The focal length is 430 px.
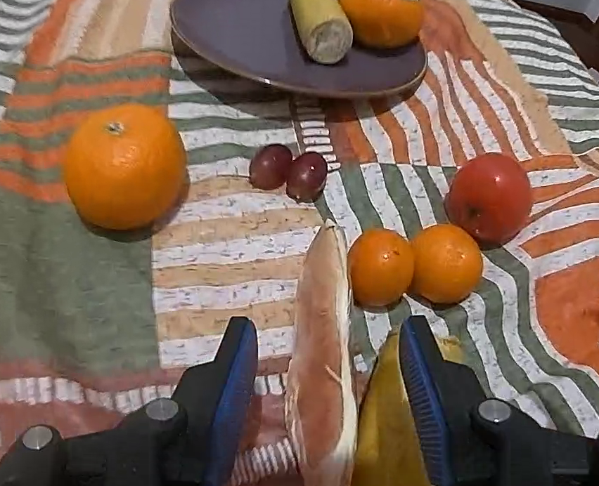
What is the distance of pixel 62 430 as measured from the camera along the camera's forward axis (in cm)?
13.3

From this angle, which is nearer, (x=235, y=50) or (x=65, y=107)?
(x=65, y=107)

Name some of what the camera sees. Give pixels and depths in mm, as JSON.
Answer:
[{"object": "peach-coloured slice", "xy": [322, 369], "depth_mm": 137}]

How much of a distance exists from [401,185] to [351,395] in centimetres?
13.9

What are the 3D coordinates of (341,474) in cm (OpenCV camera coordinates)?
(1.1, 6.9, 11.5)

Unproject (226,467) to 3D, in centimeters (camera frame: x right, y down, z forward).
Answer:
(-1.5, 4.5, 7.8)

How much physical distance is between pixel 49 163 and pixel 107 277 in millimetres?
88

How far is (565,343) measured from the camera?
0.20 metres

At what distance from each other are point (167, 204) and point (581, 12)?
7.970ft

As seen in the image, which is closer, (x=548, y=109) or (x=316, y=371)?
(x=316, y=371)

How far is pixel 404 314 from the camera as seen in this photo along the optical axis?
0.19m

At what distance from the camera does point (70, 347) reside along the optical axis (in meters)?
0.16

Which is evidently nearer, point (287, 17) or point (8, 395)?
point (8, 395)

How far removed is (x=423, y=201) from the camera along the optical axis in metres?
0.23

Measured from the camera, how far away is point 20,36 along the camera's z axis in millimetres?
260

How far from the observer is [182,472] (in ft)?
0.22

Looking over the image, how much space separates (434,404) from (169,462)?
52 mm

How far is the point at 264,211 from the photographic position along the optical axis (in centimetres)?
21.3
